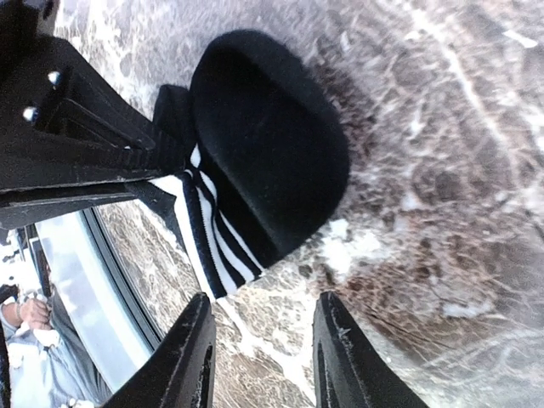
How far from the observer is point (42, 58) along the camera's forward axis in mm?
80

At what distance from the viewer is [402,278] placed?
0.279 feet

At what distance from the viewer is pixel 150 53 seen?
0.16 metres

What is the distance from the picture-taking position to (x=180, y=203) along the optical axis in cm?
11.7

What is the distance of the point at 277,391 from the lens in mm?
127

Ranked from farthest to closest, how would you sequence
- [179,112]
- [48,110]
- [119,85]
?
[119,85] > [179,112] > [48,110]

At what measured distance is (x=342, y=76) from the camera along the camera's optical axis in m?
0.09

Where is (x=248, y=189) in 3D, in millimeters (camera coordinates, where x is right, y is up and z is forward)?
(-6, 5, 116)

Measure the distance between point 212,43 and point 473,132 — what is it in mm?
115

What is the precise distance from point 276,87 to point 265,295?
8.6cm

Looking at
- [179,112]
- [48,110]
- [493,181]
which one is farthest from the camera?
[179,112]

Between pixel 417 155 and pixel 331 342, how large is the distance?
0.193 ft

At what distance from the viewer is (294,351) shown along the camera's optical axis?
0.385ft

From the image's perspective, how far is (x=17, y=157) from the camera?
6.7 cm

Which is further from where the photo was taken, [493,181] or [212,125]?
[212,125]

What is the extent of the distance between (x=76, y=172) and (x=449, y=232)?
0.12m

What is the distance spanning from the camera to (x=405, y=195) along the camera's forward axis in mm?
82

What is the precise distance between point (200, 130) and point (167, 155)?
0.071 ft

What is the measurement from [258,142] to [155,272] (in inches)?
4.78

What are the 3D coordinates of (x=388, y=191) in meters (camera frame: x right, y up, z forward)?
(0.039, 0.003, 0.085)

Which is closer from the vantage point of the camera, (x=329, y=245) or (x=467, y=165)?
(x=467, y=165)

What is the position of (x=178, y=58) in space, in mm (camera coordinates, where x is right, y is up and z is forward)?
(-46, 77, 138)
